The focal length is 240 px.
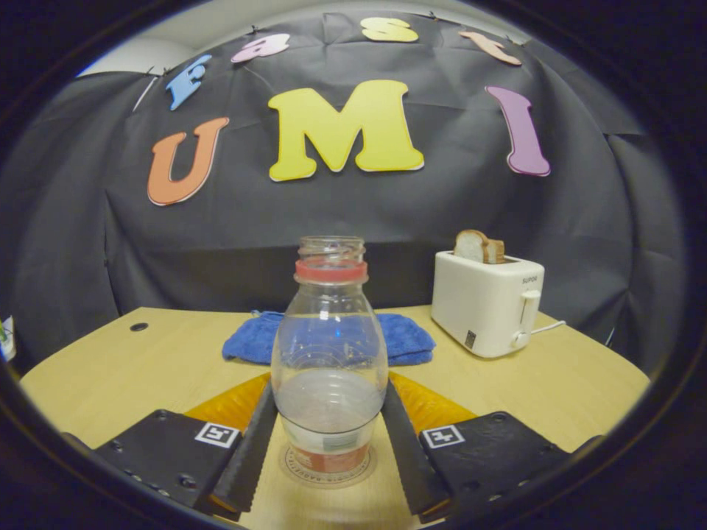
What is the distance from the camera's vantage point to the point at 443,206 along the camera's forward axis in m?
0.475

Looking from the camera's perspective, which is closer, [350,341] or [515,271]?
[350,341]

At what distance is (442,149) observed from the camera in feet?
1.468

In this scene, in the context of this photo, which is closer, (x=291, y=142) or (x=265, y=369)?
(x=265, y=369)

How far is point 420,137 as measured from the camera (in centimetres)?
44.8

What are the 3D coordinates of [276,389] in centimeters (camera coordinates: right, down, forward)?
(-3.6, 6.7, 9.4)

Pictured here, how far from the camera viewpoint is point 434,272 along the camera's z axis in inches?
20.62

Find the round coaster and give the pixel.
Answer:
(294, 470)

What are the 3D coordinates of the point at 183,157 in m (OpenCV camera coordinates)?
(-0.504, -0.380, 0.499)

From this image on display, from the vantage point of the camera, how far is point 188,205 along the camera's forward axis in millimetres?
502

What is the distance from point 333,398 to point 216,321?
0.501 m

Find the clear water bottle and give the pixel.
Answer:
[329,353]

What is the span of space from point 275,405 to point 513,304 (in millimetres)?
328

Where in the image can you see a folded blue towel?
(404,338)

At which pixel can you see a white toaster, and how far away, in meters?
[488, 302], 0.301 meters

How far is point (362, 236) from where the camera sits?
1.640ft

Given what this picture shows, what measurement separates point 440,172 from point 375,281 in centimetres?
31.8

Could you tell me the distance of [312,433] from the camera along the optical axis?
85mm

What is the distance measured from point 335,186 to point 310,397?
18.74 inches

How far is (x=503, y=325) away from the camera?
0.289 meters

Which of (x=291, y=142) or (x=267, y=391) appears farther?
(x=291, y=142)
